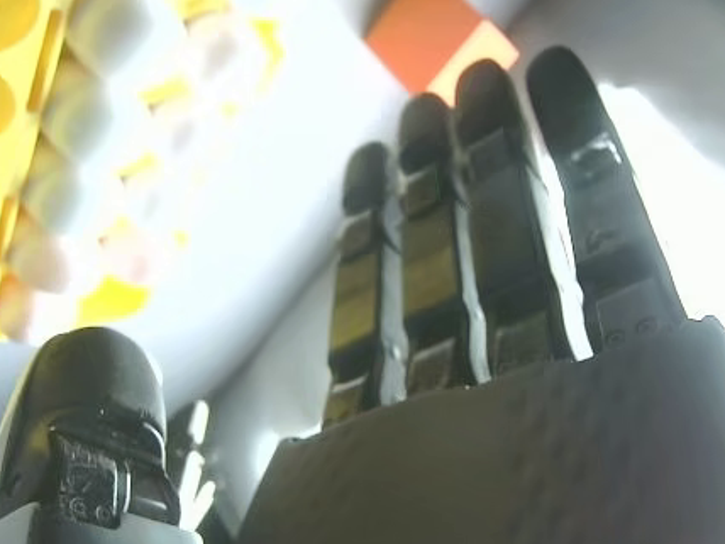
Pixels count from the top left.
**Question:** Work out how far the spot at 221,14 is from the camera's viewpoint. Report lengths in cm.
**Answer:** About 21.5 centimeters.

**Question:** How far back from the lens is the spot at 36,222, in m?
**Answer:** It's about 0.228 meters away.

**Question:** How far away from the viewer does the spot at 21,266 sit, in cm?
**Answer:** It's 23.7 centimeters away.

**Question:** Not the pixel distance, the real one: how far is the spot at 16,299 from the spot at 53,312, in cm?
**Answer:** That's roughly 1.5 centimeters.

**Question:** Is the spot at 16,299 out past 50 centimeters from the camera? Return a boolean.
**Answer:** false

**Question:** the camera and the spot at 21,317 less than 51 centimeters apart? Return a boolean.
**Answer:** true

